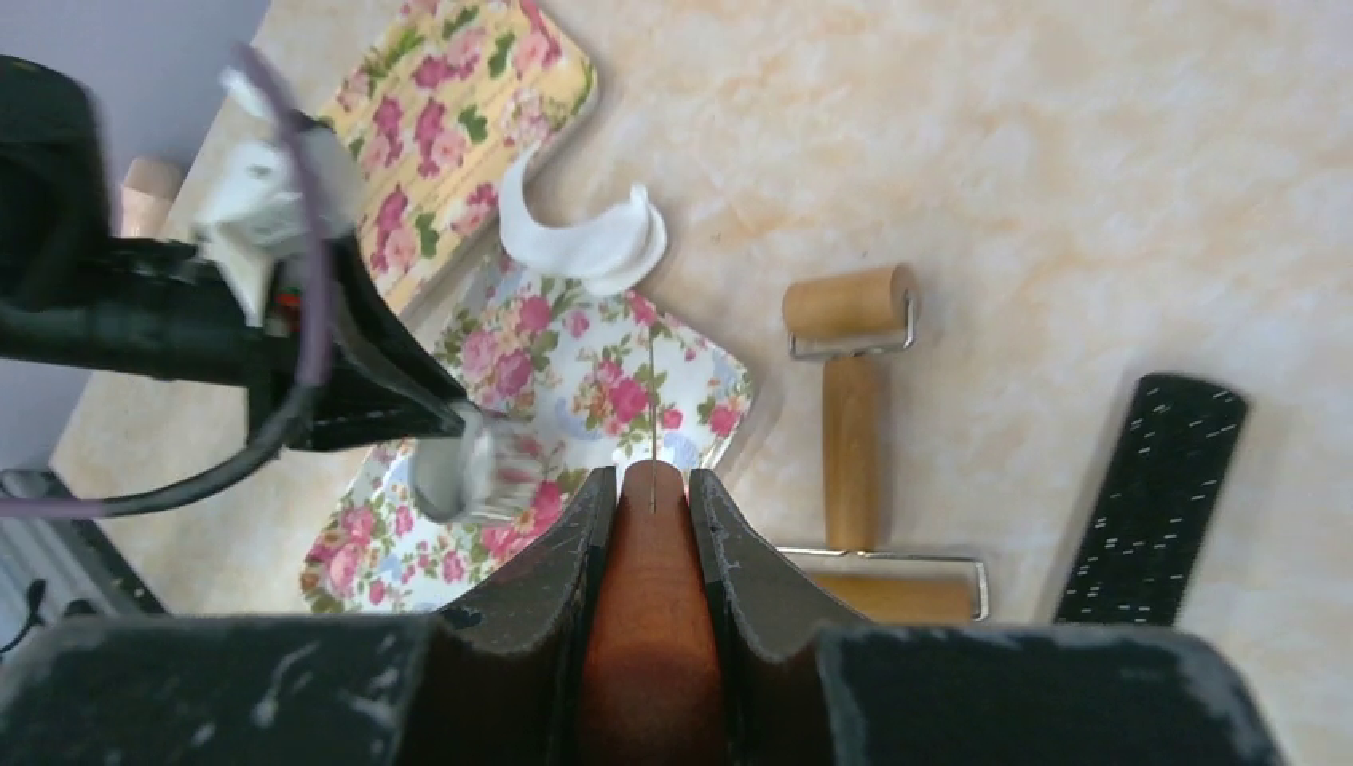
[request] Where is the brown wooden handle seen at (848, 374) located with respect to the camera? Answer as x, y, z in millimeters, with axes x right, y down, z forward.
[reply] [81, -7, 326]
